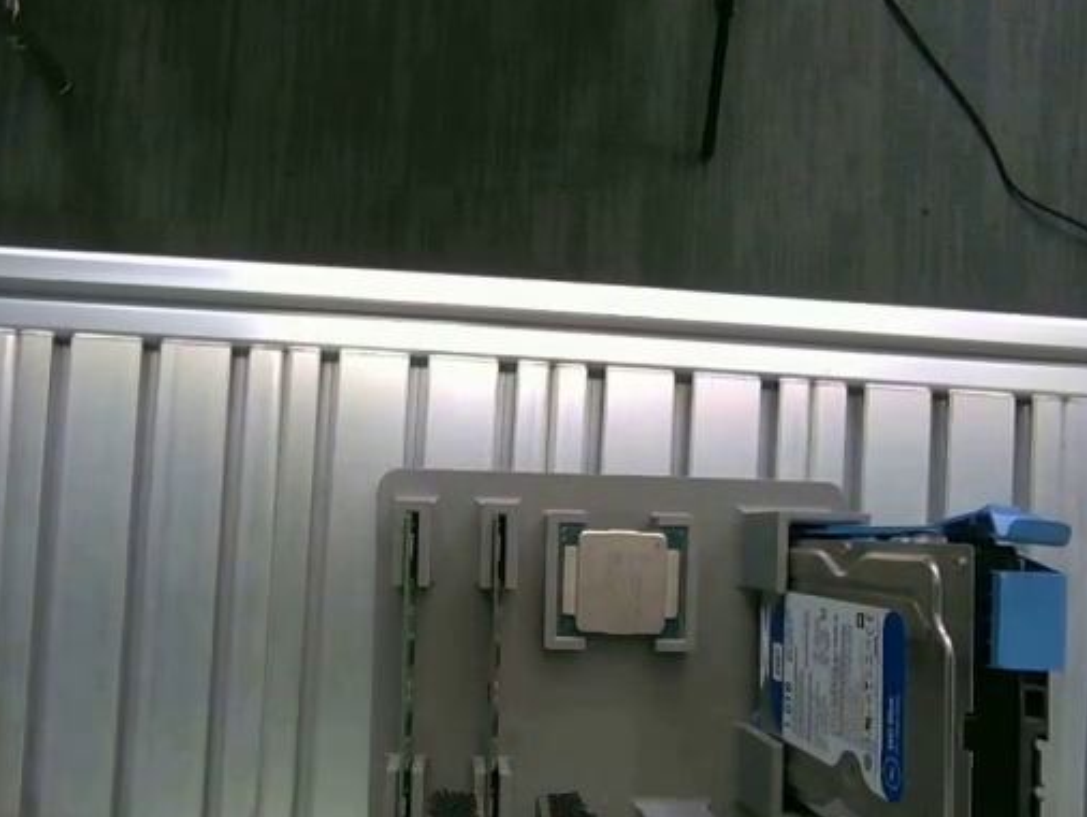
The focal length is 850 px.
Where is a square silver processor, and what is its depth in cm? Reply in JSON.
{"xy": [621, 568], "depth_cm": 35.7}
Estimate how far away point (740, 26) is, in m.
1.274
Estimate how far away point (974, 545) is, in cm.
23.4
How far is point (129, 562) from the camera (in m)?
0.372
